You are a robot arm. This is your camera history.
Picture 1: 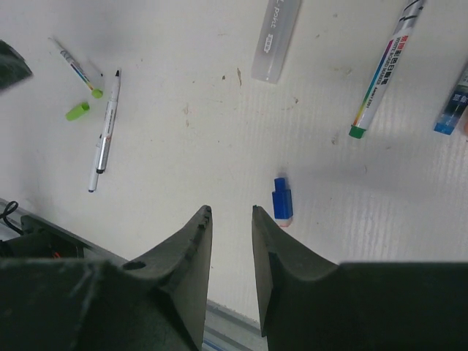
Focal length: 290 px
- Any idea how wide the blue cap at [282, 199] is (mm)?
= 15
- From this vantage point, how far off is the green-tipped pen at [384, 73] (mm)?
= 180
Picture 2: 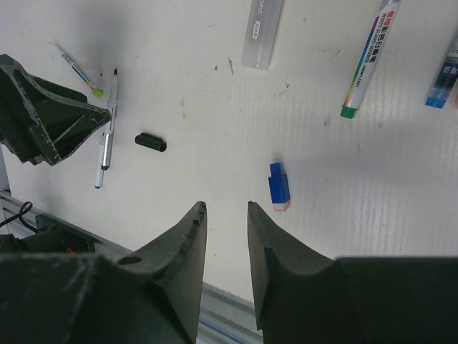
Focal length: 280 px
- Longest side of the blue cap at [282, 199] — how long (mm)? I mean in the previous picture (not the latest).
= 33
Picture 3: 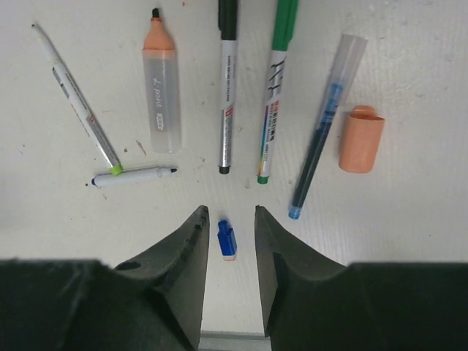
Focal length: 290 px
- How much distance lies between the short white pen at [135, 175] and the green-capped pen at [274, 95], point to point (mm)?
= 142
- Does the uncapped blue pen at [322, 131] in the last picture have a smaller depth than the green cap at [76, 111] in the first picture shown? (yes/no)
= Yes.
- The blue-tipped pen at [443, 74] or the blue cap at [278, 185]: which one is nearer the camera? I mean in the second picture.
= blue-tipped pen
